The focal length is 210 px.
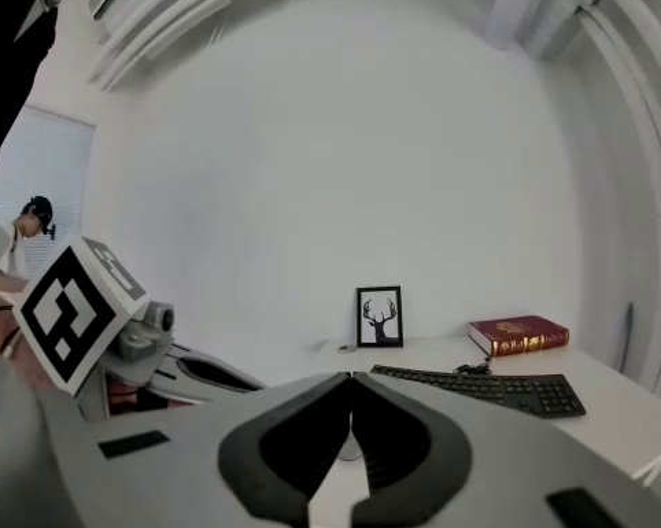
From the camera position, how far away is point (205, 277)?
90.6 cm

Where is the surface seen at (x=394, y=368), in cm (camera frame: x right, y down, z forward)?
(14.7, 24.6, 43.6)

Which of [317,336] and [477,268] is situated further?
[317,336]

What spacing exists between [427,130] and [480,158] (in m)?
0.21

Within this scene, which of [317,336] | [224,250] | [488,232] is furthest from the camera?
[224,250]

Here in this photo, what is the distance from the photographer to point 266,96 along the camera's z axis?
0.82 metres

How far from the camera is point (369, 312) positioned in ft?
2.20

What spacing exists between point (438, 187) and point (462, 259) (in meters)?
0.26

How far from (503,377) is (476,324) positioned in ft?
0.95

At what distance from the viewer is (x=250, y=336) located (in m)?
0.83

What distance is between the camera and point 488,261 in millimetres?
573

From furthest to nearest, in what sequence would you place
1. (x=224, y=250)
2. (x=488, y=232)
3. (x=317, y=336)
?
(x=224, y=250), (x=317, y=336), (x=488, y=232)

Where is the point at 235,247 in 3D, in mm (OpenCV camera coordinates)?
(-404, -71, 850)

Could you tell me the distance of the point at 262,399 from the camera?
0.241 ft

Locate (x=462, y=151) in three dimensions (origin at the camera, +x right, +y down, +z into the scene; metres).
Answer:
(0.453, -0.405, 0.593)

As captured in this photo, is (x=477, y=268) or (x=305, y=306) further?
(x=305, y=306)

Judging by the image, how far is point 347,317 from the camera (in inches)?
28.08

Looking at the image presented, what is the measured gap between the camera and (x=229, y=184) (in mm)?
869

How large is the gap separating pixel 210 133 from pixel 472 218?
1260mm

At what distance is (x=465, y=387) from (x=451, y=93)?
969mm

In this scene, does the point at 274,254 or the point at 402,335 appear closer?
the point at 402,335

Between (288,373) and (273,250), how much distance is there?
0.50 metres

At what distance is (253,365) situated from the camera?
2.700 feet
